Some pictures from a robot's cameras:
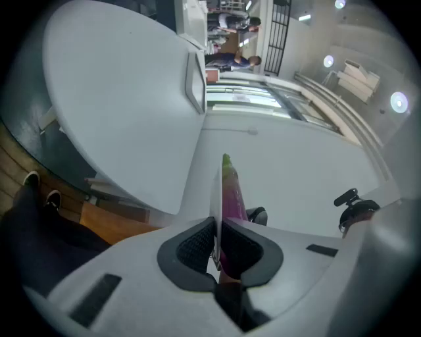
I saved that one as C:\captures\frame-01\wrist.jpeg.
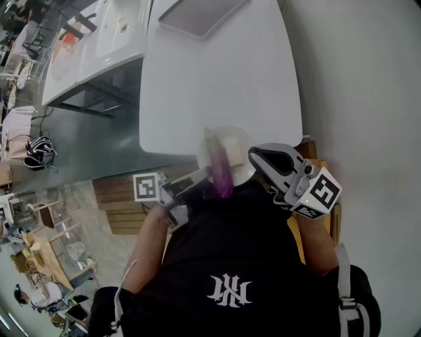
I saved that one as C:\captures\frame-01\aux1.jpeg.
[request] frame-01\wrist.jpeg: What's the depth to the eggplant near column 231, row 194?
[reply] 4.6 inches
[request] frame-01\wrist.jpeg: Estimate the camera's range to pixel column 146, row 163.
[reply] 8.2 inches
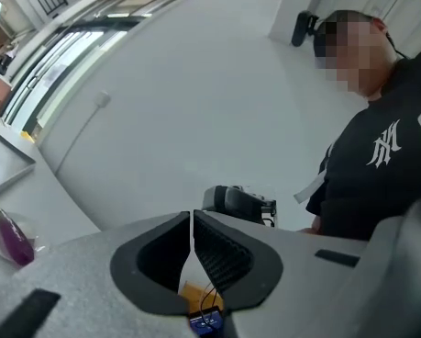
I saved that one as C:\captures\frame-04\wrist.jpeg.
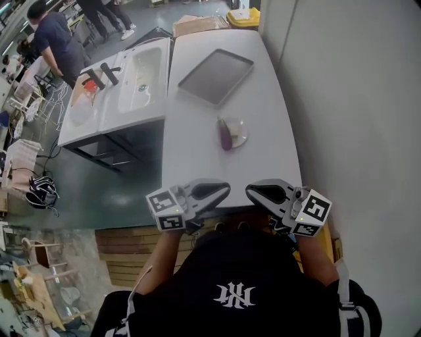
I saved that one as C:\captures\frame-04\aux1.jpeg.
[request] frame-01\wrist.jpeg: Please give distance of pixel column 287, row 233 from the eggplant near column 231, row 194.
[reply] 2.8 inches
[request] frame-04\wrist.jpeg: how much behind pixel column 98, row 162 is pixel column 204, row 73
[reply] 6.1 inches
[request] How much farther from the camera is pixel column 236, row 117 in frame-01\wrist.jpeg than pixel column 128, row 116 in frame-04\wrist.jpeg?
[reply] 14.6 inches
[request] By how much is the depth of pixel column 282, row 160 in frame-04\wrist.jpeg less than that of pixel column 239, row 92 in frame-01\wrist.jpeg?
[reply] 51.4 inches
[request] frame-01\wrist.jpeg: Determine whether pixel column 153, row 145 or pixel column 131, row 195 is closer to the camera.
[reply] Pixel column 131, row 195
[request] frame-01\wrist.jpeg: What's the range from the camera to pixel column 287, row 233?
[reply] 2.3 inches
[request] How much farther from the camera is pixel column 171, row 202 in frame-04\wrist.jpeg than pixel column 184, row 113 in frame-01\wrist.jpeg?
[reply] 7.4 inches
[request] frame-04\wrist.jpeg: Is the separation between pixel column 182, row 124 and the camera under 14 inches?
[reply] No
